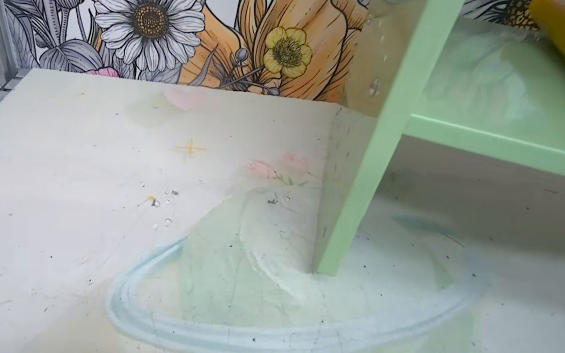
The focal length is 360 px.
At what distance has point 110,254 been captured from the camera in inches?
8.96

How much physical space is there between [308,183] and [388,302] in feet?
0.383

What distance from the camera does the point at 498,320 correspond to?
0.273 metres

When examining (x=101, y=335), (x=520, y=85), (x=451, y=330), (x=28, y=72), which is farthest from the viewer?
(x=28, y=72)

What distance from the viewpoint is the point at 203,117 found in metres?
0.383

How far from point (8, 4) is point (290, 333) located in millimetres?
455

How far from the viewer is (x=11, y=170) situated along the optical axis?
259 millimetres

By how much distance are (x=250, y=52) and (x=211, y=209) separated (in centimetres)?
23.6

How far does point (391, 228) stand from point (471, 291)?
0.065m

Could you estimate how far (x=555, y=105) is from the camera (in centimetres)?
21.7

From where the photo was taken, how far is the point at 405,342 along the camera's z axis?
240 mm

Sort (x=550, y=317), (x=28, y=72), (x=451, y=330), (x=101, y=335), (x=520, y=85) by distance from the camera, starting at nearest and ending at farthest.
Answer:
(x=101, y=335)
(x=520, y=85)
(x=451, y=330)
(x=550, y=317)
(x=28, y=72)

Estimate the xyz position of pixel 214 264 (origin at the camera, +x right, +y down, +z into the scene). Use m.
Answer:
(-0.048, 0.057, 0.245)

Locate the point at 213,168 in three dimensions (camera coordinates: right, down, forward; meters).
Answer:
(-0.064, -0.007, 0.322)

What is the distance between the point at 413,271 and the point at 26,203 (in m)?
0.291

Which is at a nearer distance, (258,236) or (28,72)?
(258,236)

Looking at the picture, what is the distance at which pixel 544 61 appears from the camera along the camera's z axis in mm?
275

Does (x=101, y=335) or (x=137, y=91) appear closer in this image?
(x=101, y=335)

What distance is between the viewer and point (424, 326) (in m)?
0.253

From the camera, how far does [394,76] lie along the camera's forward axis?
0.563ft

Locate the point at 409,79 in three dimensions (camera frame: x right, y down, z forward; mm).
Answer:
(51, -38, 168)

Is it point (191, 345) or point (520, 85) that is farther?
point (520, 85)

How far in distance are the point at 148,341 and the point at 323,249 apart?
11.9cm
